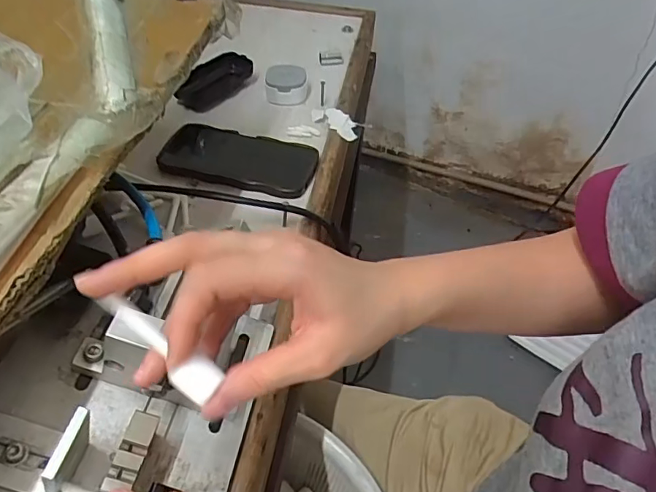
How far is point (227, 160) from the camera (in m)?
0.552
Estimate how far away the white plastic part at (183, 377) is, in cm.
23.1
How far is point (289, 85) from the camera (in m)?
0.627
